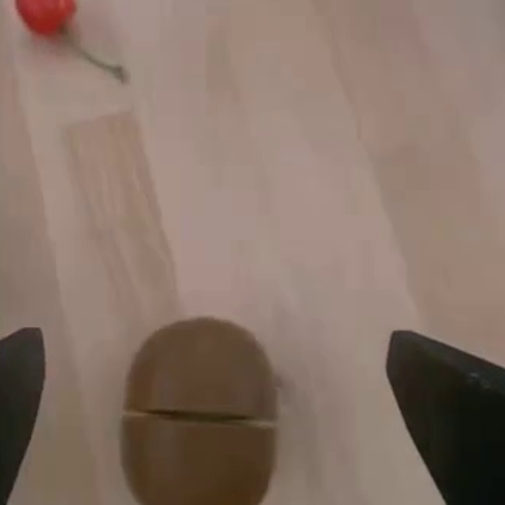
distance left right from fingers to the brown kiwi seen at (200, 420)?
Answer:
0.4cm to the left
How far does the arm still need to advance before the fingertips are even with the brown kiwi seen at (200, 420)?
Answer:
3.8cm
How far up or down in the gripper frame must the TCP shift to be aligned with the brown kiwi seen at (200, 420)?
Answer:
4.6cm down
